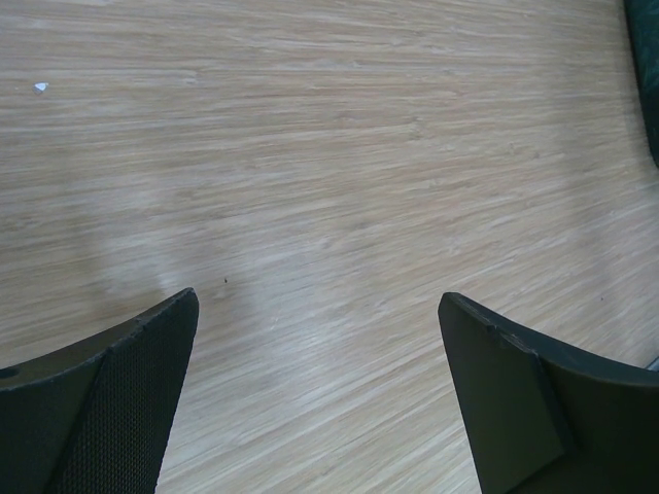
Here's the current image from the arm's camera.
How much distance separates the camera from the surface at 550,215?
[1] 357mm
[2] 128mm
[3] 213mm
[1]
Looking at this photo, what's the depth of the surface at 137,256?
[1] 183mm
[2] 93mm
[1]
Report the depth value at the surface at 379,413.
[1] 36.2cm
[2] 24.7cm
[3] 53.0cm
[2]
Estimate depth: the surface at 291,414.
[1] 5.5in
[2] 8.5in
[2]
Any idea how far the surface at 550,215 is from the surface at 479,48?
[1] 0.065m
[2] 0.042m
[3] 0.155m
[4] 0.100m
[3]
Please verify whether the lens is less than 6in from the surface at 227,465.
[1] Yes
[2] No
[2]
